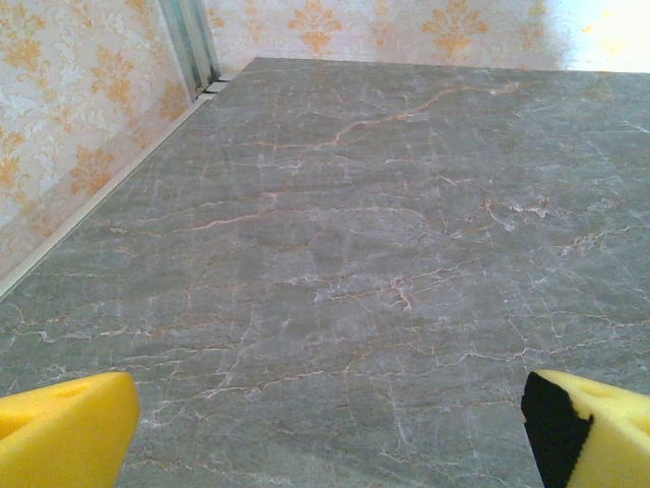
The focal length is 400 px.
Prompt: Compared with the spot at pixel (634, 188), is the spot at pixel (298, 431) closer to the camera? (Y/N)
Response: Y

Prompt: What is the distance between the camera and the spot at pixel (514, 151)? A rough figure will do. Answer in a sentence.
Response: Its depth is about 0.30 m.

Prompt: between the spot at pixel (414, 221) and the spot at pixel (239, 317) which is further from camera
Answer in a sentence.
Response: It would be the spot at pixel (414, 221).

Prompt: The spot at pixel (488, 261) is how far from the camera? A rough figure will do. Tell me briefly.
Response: Estimated at 0.22 m.

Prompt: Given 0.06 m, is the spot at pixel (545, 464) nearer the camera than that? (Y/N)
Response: N

